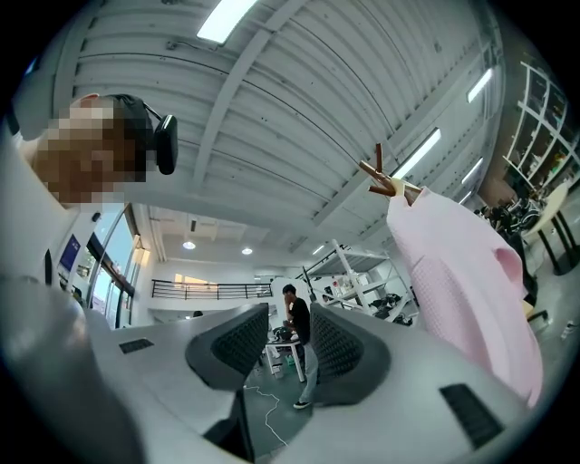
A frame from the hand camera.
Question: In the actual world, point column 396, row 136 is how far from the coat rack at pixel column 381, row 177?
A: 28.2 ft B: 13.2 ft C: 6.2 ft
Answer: C: 6.2 ft

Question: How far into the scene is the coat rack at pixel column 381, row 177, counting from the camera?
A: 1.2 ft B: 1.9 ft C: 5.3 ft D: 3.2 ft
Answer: A: 1.2 ft

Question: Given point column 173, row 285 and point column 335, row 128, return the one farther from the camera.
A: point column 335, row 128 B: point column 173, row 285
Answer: B: point column 173, row 285

